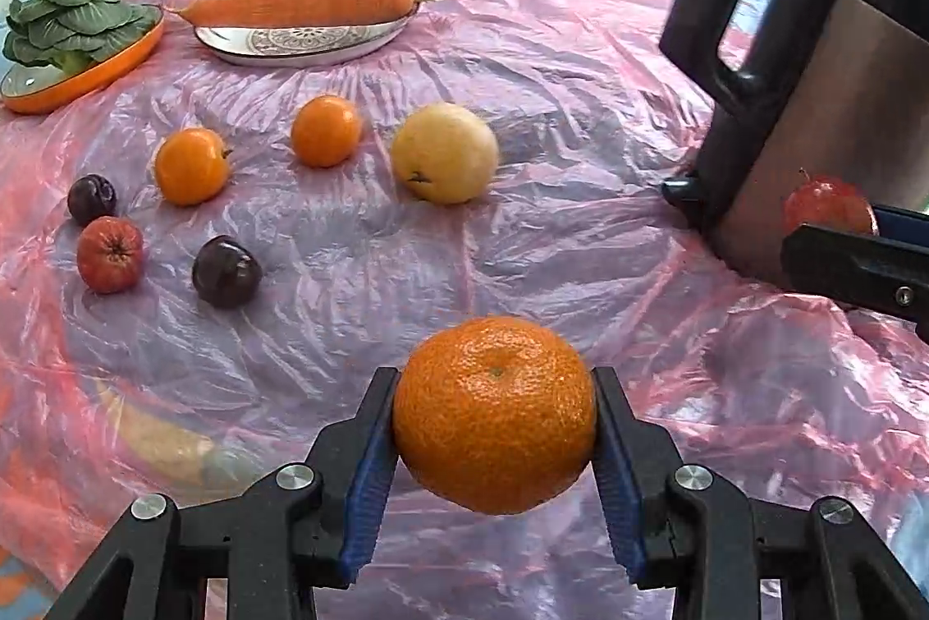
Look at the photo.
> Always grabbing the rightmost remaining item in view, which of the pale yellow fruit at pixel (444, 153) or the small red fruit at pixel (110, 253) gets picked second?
The small red fruit.
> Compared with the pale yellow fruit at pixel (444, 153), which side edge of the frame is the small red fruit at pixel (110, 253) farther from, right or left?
Right.
